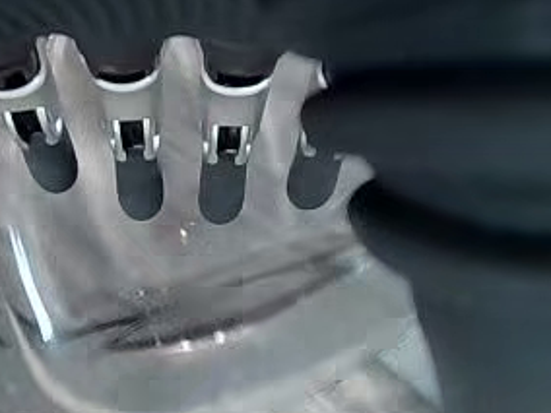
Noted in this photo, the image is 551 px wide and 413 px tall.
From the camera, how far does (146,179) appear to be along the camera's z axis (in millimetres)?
173

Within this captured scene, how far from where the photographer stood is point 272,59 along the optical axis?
113mm

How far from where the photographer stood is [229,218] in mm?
211

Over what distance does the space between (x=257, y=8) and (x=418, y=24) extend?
0.064ft

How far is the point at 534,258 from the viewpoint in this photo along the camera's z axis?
0.222 feet

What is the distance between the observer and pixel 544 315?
7.0cm

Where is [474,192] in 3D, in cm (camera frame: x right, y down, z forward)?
(2.1, -0.1, 6.9)

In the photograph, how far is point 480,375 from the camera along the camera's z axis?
81mm

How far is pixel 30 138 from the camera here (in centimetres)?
13.0

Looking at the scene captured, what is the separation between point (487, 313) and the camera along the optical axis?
0.07 m

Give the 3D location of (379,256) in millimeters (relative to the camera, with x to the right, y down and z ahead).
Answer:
(13, 6, 77)

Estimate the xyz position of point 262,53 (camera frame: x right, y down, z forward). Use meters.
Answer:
(-0.003, -0.025, 0.104)

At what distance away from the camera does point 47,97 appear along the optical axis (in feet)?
0.40
